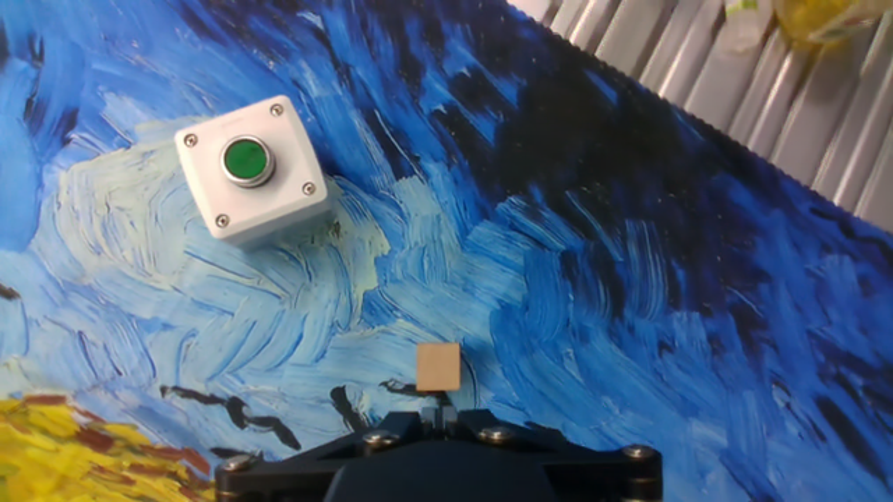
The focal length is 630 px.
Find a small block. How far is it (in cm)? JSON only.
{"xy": [438, 356], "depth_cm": 41.0}
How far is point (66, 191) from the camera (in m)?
0.427
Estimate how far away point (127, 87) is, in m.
0.440
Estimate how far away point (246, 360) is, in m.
0.424
